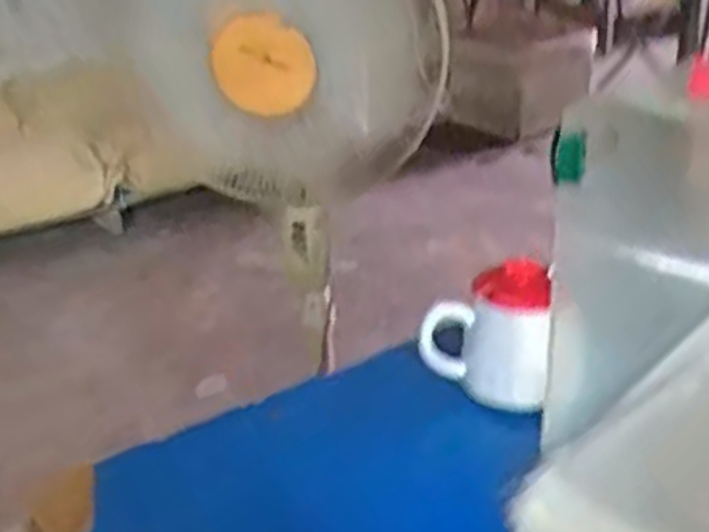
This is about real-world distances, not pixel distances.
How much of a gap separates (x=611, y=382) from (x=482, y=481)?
6.56 inches

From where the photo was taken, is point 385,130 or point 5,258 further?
point 5,258

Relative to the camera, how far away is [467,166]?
8.952 ft

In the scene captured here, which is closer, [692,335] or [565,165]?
[565,165]

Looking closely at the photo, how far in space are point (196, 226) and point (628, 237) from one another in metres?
2.042

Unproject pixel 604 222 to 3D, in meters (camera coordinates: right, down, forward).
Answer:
(0.170, -0.029, 0.667)

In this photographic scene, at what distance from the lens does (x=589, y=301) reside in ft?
2.262

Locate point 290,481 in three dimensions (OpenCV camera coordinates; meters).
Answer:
(-0.053, 0.177, 0.819)

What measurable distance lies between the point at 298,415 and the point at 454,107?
79.55 inches

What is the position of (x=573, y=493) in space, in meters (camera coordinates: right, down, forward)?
(0.154, 0.160, 0.690)

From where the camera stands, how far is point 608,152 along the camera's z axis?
0.624 meters

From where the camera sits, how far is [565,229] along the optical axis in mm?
635

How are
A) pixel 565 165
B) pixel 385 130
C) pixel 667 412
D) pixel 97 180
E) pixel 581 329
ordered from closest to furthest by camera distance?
pixel 565 165, pixel 581 329, pixel 667 412, pixel 385 130, pixel 97 180

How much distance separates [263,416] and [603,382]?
267 millimetres

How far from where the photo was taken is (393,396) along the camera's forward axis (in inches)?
31.55

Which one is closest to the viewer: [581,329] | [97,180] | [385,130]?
[581,329]

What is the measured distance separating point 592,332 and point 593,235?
76 millimetres

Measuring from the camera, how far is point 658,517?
2.454 ft

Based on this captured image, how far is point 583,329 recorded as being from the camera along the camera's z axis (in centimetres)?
69.0

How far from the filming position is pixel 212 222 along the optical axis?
2706mm

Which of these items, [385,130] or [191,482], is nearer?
[191,482]

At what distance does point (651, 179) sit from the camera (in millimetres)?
690

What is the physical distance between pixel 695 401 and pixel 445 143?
2.109 m
